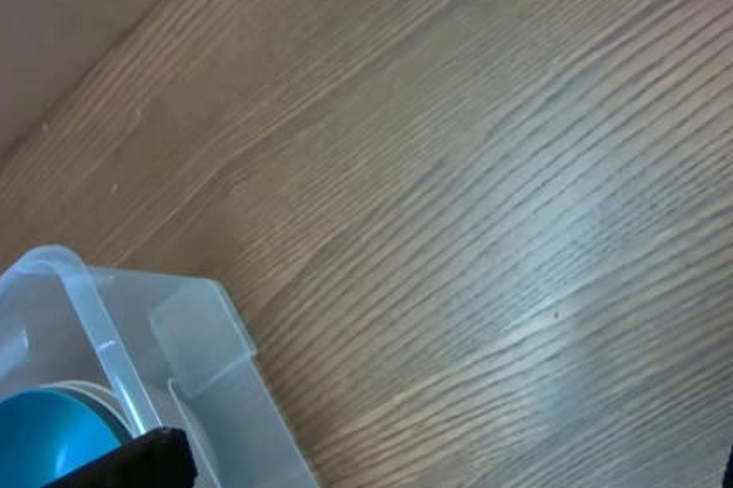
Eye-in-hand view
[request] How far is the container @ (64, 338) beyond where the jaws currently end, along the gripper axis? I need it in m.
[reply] The container: 0.239 meters.
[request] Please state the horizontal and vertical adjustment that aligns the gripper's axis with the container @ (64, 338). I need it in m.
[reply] Go 0.257 meters left and 0.132 meters down.
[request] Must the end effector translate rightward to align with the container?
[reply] nope
